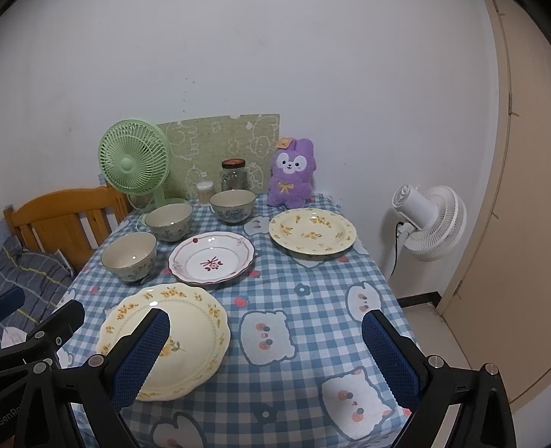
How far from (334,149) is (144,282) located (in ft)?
2.270

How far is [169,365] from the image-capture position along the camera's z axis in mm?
259

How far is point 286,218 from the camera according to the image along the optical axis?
60.0cm

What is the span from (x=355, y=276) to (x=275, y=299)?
17.3cm

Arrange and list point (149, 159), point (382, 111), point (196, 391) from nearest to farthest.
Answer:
point (196, 391) → point (149, 159) → point (382, 111)

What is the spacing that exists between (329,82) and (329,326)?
2.285 ft

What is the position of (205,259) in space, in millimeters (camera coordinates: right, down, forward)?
(-150, 76, 479)

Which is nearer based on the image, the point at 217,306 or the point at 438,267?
the point at 217,306

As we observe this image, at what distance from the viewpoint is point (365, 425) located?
0.622ft

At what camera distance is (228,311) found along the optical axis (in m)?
0.364

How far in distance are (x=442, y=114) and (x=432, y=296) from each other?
111.0 centimetres

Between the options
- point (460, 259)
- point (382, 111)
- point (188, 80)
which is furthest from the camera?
point (460, 259)

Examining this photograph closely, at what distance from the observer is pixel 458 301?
993mm

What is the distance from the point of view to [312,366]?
0.903 feet

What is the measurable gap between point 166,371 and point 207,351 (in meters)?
0.069

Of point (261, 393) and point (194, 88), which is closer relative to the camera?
point (261, 393)

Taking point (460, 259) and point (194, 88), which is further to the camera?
point (460, 259)

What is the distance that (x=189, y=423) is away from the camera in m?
0.191

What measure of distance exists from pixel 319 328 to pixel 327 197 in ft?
1.750

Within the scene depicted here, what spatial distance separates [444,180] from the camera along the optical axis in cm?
83.3

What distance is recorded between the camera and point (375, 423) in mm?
189

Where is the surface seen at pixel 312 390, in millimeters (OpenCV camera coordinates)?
(51, 212, 242)

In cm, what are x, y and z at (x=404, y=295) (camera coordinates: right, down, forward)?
(77.1, 40.4, 118.3)
